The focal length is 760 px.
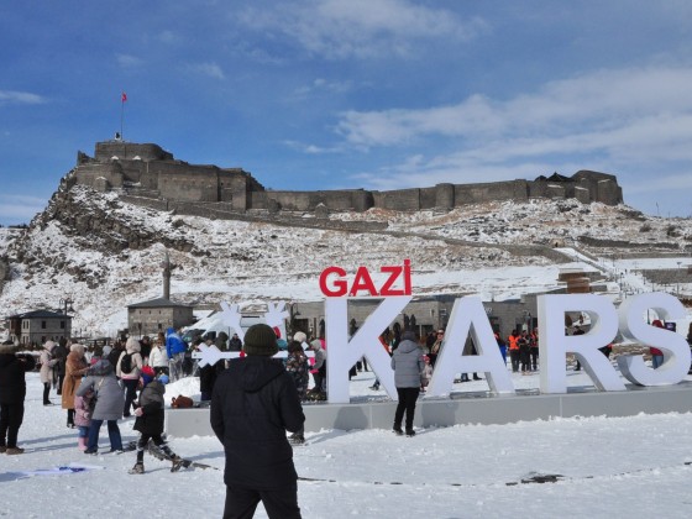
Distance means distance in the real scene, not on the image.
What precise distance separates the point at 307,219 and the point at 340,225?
13.3 ft

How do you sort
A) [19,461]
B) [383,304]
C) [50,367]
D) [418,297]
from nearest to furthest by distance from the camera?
[19,461] → [383,304] → [50,367] → [418,297]

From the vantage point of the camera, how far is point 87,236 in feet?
250

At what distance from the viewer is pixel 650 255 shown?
63.0 metres

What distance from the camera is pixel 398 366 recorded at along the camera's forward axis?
9.76 m

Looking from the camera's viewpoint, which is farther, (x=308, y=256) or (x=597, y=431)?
(x=308, y=256)

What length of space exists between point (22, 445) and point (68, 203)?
73.7 metres

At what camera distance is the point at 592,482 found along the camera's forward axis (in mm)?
6890

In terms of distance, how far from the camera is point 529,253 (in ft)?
204

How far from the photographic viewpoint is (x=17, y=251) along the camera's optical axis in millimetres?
77277

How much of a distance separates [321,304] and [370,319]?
25128 mm

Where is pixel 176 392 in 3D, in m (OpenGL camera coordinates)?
(-3.45, -2.71, -15.57)

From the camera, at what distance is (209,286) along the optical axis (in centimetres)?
6259

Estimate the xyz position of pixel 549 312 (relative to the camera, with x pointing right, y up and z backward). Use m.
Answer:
(3.07, -0.79, -11.31)

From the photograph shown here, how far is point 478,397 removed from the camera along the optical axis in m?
11.1

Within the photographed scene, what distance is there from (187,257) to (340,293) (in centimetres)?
6269

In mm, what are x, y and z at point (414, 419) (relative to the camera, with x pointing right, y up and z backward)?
(968, -2256, -10632)

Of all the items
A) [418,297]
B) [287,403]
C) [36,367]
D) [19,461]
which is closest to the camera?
[287,403]

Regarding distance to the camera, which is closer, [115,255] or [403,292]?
[403,292]

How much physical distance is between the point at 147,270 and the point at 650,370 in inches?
2439

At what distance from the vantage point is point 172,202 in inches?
3157

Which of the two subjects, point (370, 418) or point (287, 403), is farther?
point (370, 418)

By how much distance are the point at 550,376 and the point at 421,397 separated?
1964mm
